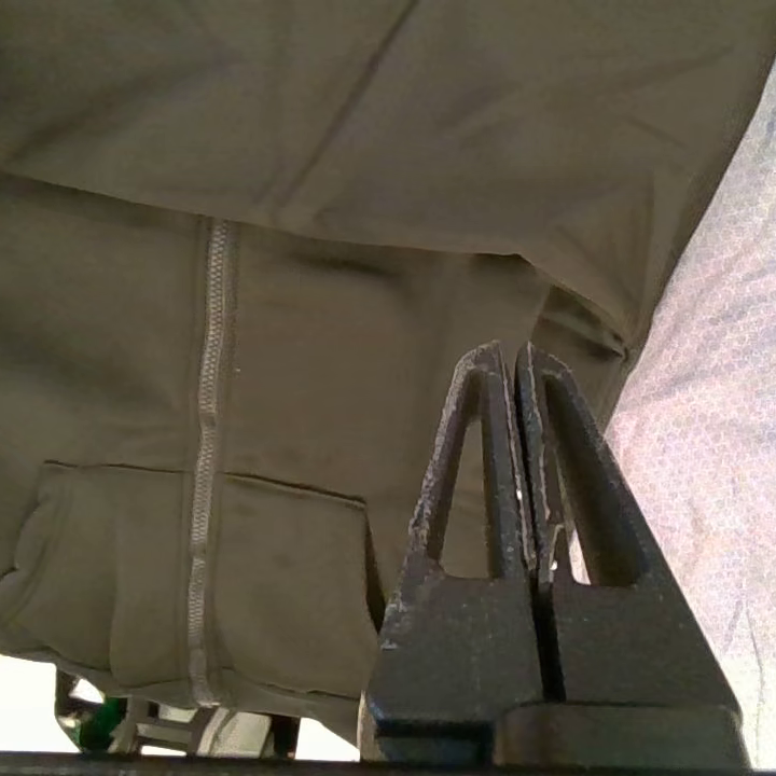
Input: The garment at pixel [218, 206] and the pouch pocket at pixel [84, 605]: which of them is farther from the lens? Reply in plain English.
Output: Comparing the pouch pocket at pixel [84, 605] and the garment at pixel [218, 206], the more distant object is the pouch pocket.
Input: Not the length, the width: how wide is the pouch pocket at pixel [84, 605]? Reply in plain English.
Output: A grasp on the pouch pocket at pixel [84, 605] requires a jaw opening of about 0.101 m.
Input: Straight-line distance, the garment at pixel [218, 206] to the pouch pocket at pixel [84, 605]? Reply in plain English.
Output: The garment at pixel [218, 206] and the pouch pocket at pixel [84, 605] are 0.252 m apart.
